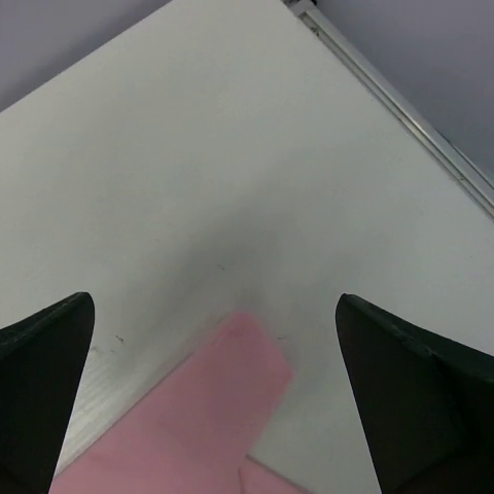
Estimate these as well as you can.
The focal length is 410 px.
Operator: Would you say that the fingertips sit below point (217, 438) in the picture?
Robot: No.
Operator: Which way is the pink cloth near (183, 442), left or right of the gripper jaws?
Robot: Left.
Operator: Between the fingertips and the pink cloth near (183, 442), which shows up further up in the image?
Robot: The fingertips.
